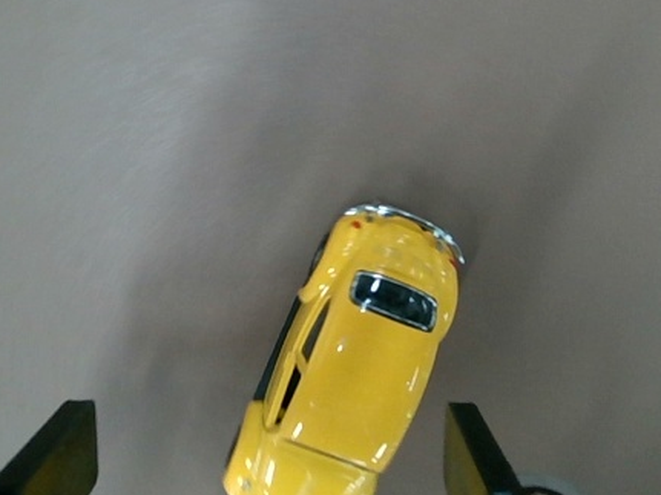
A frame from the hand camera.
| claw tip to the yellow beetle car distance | 16 millimetres. |
